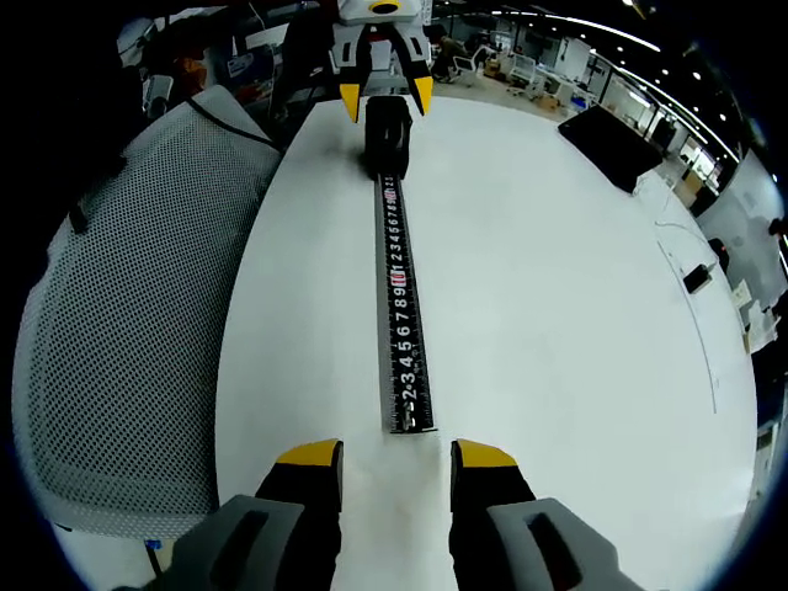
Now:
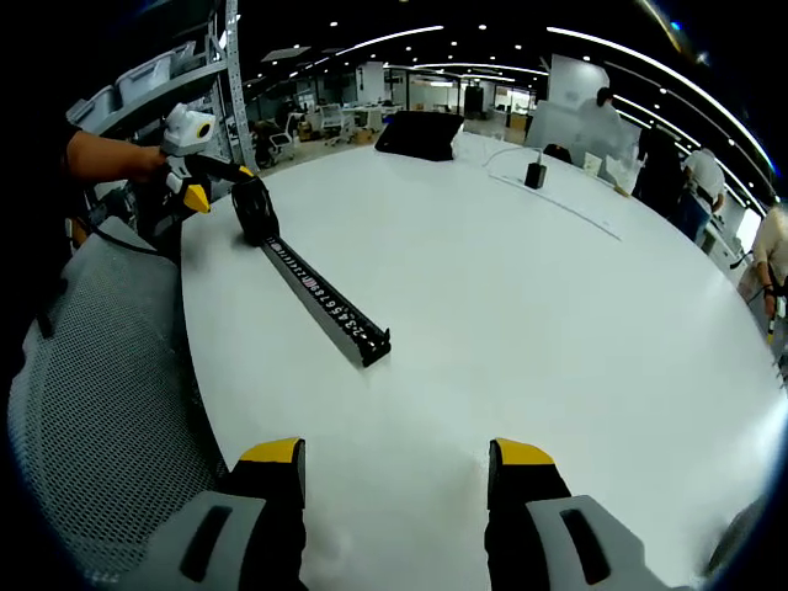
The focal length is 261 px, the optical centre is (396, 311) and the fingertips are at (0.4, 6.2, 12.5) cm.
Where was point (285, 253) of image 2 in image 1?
[395, 211]
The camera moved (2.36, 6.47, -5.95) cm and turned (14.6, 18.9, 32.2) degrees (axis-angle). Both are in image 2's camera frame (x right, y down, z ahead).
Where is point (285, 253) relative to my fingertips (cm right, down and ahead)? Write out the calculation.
Same point in image 1: (395, 211)
Lens distortion: small
Without the rotation = (395, 211) rotated by (-14.6, -18.9, -32.2) degrees = (275, 314)
Disparity in y = 314 - 253 = 61 px
Pixels from centre = 314 - 311 = 3 px
Depth = (focal length × move down - pixels from centre × move ahead) / disparity = (261 × 6.47 - 3 × (-5.95)) / 61 = (1688.67 - (-17.85)) / 61 = 1706.52 / 61 = 28.0 cm
Right of the camera ≈ -13.0 cm
Down from the camera ≈ -6.9 cm
Offset = (right, down, depth) - fingertips = (-13.0, -6.9, 28.0) - (0.4, 6.2, 12.5) = (-13.4, -13.1, 15.5) cm
Between the fingers? no
